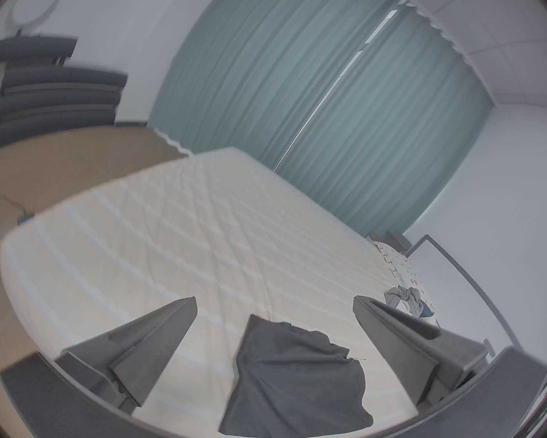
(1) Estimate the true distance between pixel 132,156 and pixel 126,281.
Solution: 138.6 centimetres
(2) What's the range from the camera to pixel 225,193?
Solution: 63.6 centimetres
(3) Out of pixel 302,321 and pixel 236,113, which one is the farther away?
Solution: pixel 236,113
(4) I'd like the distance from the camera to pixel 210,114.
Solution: 151.9 centimetres
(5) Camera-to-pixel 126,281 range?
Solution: 22.1 centimetres
